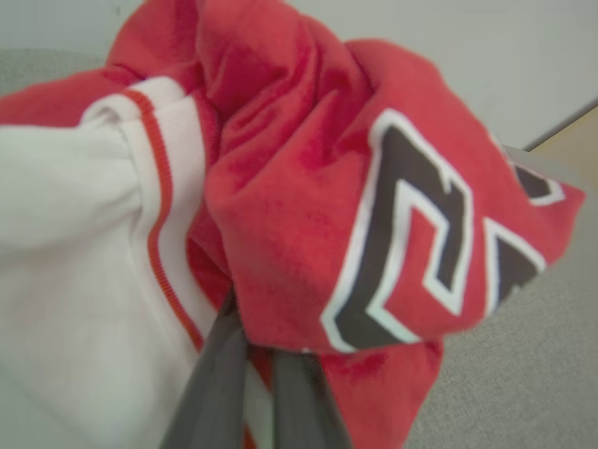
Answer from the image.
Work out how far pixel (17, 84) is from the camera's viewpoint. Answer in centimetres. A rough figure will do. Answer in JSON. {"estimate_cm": 15}
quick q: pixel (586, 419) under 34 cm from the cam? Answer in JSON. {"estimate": true}
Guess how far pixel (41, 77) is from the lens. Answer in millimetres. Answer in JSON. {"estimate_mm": 153}
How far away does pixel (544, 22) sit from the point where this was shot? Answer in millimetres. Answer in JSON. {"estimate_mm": 496}
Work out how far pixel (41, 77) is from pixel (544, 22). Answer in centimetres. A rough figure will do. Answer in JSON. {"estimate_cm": 65}
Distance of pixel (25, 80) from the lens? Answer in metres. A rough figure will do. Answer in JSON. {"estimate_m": 0.15}
